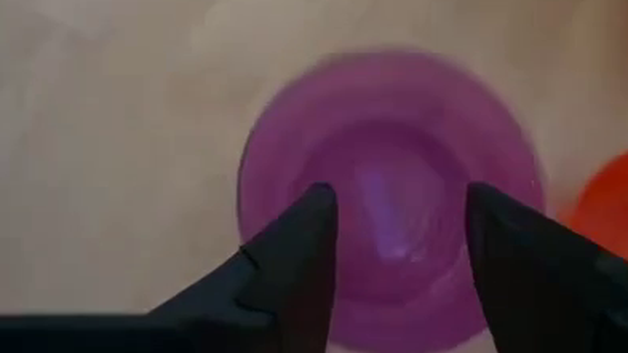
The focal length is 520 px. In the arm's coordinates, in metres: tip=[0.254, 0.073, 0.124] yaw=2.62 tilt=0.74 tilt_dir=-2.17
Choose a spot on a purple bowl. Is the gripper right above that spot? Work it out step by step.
Purple bowl: at (393, 198)
Going straight down, the gripper lands at: (361, 271)
Offset right in the picture ≈ 0.016 m
Offset up in the picture ≈ 0.033 m
Picture right, in the arm's axes = (cos(yaw), sin(yaw)) = (cos(2.62), sin(2.62)) = (-0.867, 0.498)
Picture up, in the arm's axes = (-sin(yaw), cos(yaw)) = (-0.498, -0.867)
Move = offset right × picture right + offset up × picture up = 0.016 × (-0.867, 0.498) + 0.033 × (-0.498, -0.867) = (-0.030, -0.021) m
Goal = tip + move = (0.254, 0.073) + (-0.030, -0.021) = (0.224, 0.052) m
Distance to move = √((-0.030)² + (-0.021)²) = 0.037 m
Lined up (within 0.02 m)? 0.037 ≥ 0.02, so no
